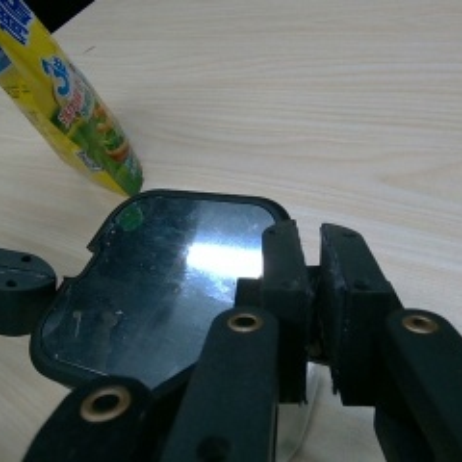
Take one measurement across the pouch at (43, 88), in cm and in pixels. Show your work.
Physical size ≈ 4.1 cm
Edges: (20, 107), (74, 64)
Size in the image = √((74 - 20)² + (107 - 64)²) = 69 px
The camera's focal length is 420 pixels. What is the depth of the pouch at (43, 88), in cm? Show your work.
Distance from the camera = focal length × physical size / size in the image = 420 × 4.1 / 69 = 25.0 cm
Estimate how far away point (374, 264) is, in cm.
8.5
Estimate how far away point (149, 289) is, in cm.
11.0
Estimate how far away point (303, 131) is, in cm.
29.9
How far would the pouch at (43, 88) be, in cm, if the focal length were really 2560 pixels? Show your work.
Distance from the camera = focal length × physical size / size in the image = 2560 × 4.1 / 69 = 152.1 cm
